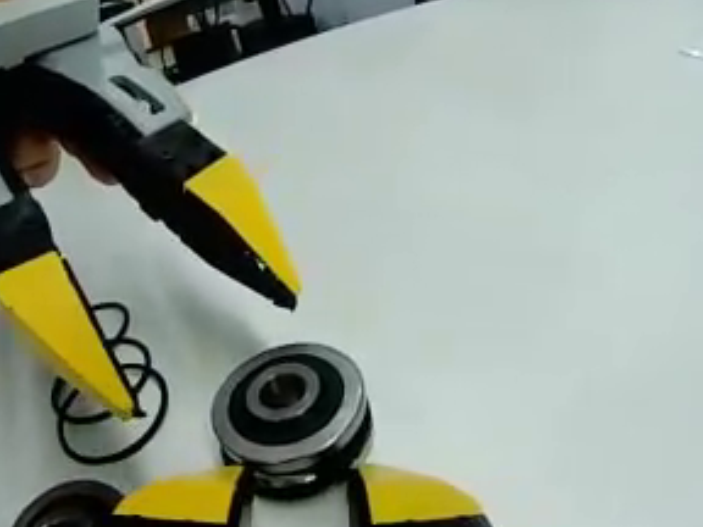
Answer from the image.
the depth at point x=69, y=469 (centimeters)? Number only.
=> 14.3
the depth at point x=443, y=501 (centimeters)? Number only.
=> 9.0
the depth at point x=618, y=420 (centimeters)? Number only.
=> 12.5
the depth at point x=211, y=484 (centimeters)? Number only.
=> 9.4
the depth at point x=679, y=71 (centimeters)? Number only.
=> 32.0
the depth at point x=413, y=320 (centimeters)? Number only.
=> 17.7
